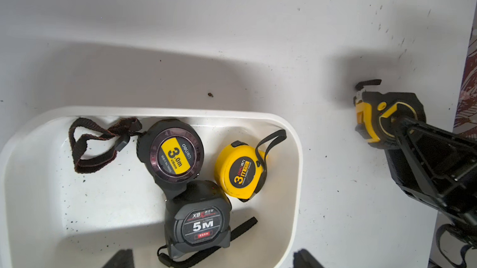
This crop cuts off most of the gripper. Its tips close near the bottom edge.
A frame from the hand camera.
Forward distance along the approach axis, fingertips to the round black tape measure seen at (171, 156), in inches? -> 4.1 in from the fingertips.
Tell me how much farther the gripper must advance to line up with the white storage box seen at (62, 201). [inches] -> It's 3.6 in.
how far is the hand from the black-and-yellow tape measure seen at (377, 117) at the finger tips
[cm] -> Around 25.8 cm to the black-and-yellow tape measure seen at (377, 117).
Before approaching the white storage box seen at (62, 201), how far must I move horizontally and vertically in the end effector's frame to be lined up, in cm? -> In the gripper's frame, pointing the fingers straight at the white storage box seen at (62, 201) calls for a shift of 14.5 cm left and 5.4 cm down.
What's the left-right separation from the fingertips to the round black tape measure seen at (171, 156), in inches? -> Maybe 1.5 in left.
